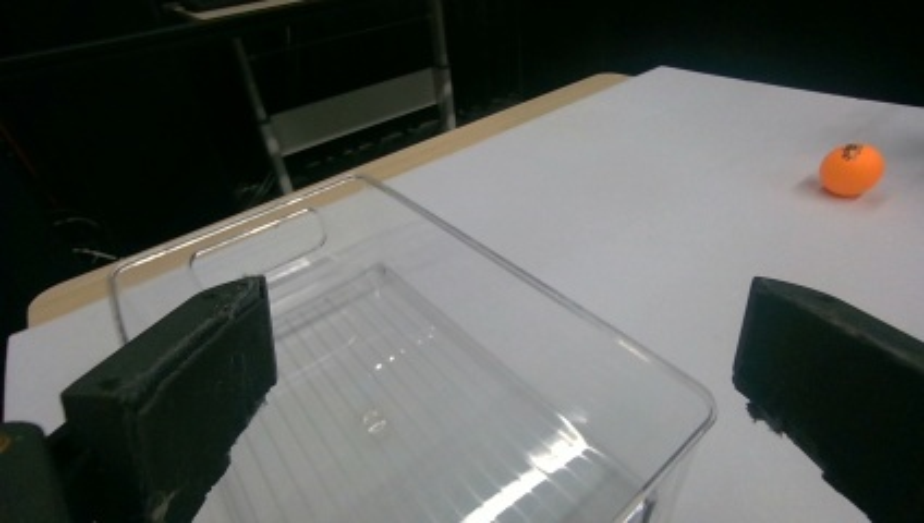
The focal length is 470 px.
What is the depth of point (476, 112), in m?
2.394
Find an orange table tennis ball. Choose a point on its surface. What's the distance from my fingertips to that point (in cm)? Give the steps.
Where the fingertips would meet: pixel (502, 293), depth ≈ 11.4 cm
Orange table tennis ball: pixel (850, 168), depth ≈ 36.6 cm
Ahead = object depth - fingertip depth = 36.6 - 11.4 = 25.2 cm
Right of the fingertips ≈ 29.4 cm
Down from the fingertips ≈ -8.0 cm
Total distance = √(ahead² + right² + down²) = √(25.2² + 29.4² + (-8.0)²) = 39.5 cm
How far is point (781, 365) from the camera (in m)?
0.070
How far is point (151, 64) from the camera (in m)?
1.128
